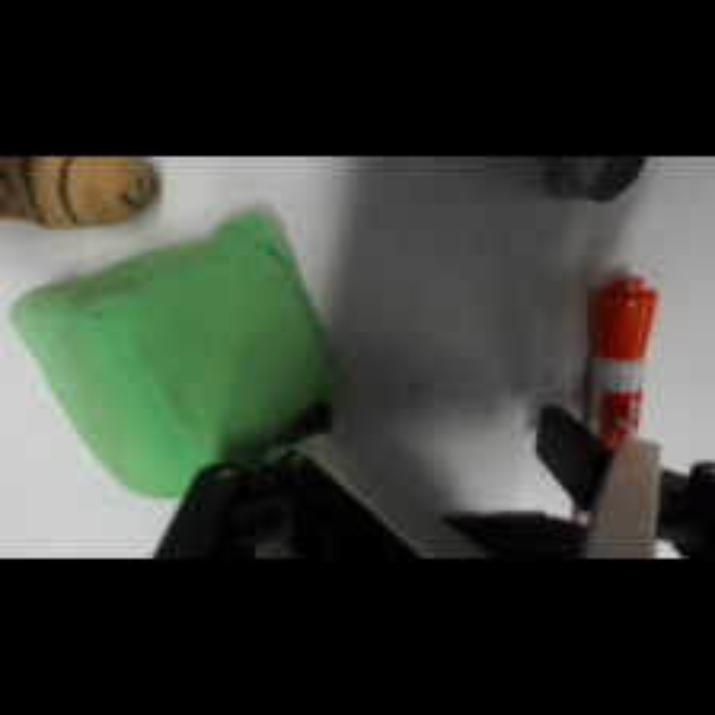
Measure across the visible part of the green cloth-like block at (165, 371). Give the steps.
True span: about 9.3 cm
Endpoints: (66, 410), (313, 313)
Apparent span = sqrt((313 - 66)^2 + (410 - 313)^2) = 265 px
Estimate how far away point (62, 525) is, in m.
0.189
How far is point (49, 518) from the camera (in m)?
0.188
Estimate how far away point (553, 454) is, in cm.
13.4
